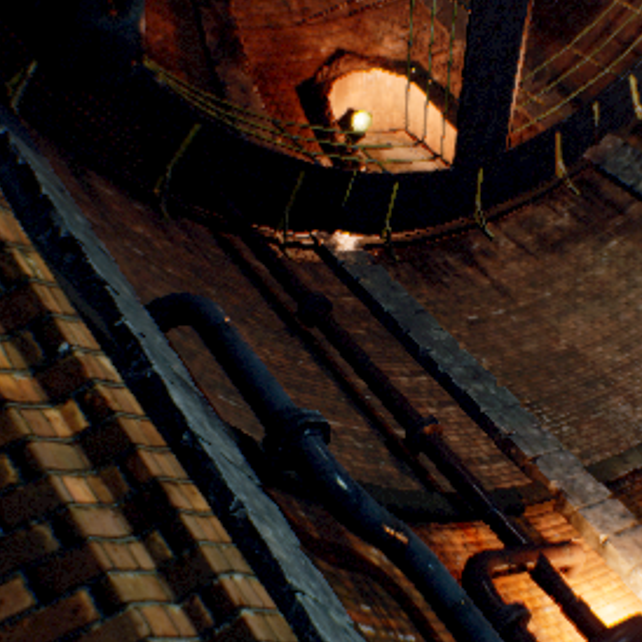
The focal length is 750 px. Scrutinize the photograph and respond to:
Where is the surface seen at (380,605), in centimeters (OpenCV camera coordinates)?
(36, 168, 429)

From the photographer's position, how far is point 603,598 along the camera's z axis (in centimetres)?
636

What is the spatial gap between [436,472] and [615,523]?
6.37 ft

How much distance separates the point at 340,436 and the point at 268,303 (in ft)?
7.85

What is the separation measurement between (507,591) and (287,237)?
18.9ft

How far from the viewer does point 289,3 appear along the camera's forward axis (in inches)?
556

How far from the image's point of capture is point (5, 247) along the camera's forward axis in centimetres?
197

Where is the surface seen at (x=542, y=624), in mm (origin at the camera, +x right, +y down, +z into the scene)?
(1763, 2419, 5616)

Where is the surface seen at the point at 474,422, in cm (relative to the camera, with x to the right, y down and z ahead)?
(175, 116, 822)

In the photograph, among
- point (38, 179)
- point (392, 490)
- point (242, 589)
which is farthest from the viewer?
point (392, 490)

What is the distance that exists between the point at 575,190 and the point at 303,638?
1139cm

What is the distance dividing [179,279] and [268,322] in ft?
3.61

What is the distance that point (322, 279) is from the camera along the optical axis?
993cm

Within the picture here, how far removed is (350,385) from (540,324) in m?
3.92

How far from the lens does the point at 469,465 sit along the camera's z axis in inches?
292

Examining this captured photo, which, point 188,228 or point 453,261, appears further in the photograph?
point 453,261

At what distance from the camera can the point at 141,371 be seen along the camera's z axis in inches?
129

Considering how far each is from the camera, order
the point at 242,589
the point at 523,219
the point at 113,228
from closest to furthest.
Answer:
the point at 242,589
the point at 113,228
the point at 523,219

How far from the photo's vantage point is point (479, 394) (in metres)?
8.39

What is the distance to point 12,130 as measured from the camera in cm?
501

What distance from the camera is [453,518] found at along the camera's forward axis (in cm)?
625

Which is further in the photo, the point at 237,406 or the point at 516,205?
the point at 516,205
